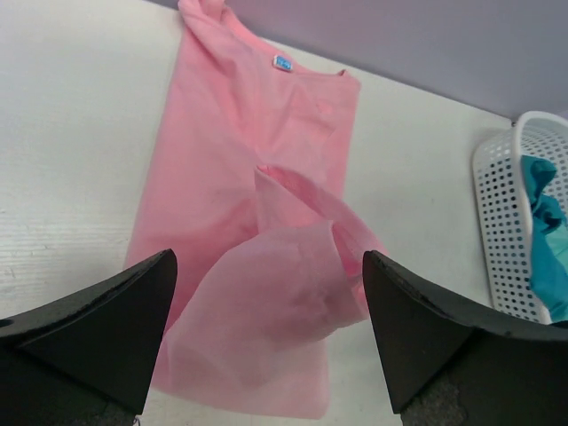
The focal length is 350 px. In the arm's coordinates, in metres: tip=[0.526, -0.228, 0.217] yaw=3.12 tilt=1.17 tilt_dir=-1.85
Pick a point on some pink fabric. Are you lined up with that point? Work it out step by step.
Pink fabric: at (267, 243)
Where the gripper would land if lowered vertically: (238, 262)
Gap right in the image ≈ 0.012 m
Gap up in the image ≈ 0.009 m
Image right, in the arm's axes = (cos(yaw), sin(yaw)) = (cos(3.12), sin(3.12)) = (-1.000, 0.022)
Image up, in the arm's axes = (-sin(yaw), cos(yaw)) = (-0.022, -1.000)
Move = gap right × image right + gap up × image up = 0.012 × (-1.000, 0.022) + 0.009 × (-0.022, -1.000) = (-0.012, -0.009) m
New position = tip + move = (0.526, -0.228) + (-0.012, -0.009) = (0.514, -0.237) m
Distance to move = √((-0.012)² + (-0.009)²) = 0.015 m
Lined up (within 0.02 m)? 0.015 < 0.02, so yes
